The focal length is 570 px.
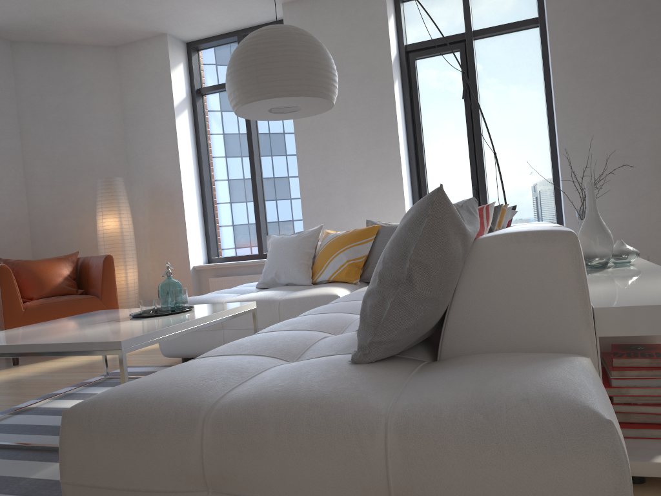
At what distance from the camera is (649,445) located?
64.3 inches

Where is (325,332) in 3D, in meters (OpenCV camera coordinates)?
(-0.02, 0.31, 2.11)

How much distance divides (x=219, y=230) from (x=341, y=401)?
17.3ft

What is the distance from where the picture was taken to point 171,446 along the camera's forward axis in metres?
1.26

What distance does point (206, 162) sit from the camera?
6255 millimetres

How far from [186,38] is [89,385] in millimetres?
4034

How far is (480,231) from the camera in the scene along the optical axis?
1.96m

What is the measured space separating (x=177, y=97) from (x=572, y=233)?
17.2 ft

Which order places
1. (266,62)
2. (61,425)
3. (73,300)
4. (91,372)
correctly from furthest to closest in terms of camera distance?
1. (73,300)
2. (91,372)
3. (266,62)
4. (61,425)

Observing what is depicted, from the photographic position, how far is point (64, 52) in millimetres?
5874

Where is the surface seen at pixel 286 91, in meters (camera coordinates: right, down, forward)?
(-0.21, -0.76, 2.79)

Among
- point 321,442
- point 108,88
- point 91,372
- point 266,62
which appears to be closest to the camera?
point 321,442

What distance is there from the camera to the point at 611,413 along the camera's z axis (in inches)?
42.1

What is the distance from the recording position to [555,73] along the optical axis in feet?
15.2

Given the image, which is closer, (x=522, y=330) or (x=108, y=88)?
(x=522, y=330)

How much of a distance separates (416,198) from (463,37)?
1530mm

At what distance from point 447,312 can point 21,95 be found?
562 centimetres

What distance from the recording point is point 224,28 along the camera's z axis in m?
5.87

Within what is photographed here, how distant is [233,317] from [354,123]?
111 inches

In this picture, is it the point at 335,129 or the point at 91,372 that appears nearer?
the point at 91,372

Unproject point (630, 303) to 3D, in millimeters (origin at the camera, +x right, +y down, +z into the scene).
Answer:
(818, 152, 1562)

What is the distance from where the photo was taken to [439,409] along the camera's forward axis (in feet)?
3.59
